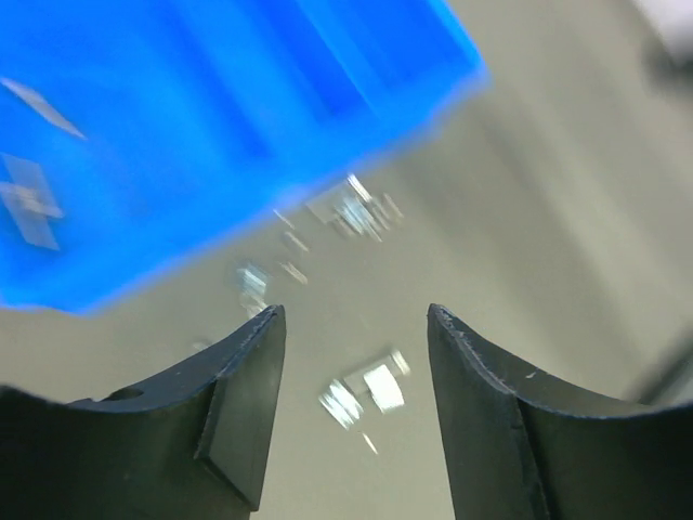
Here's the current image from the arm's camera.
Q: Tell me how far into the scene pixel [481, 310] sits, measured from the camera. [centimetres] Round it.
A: Approx. 37 cm
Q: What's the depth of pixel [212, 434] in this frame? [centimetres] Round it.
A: Approx. 8 cm
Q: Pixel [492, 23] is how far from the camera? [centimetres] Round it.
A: Approx. 45 cm
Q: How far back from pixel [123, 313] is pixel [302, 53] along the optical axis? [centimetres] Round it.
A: Approx. 7 cm
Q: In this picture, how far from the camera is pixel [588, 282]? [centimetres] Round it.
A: Approx. 40 cm
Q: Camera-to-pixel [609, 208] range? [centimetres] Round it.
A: Approx. 43 cm
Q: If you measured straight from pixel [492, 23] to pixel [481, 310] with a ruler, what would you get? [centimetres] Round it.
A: Approx. 31 cm
